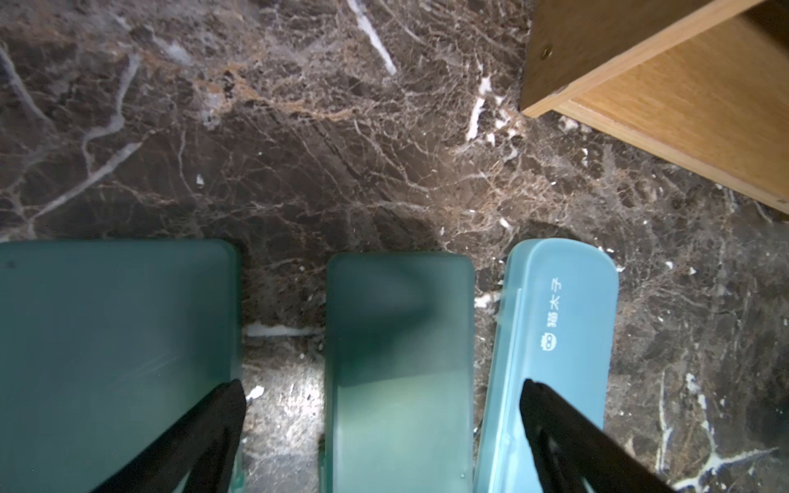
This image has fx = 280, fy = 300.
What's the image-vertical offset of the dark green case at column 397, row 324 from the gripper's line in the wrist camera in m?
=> 0.003 up
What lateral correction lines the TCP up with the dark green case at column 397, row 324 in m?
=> 0.004 right
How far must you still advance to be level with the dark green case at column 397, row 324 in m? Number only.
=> 0.030
